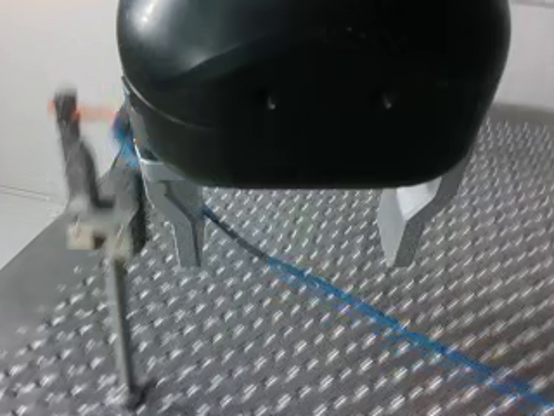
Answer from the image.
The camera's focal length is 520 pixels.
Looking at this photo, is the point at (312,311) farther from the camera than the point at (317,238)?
No

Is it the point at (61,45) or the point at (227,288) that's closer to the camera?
point at (227,288)

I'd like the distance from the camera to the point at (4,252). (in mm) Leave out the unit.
1407

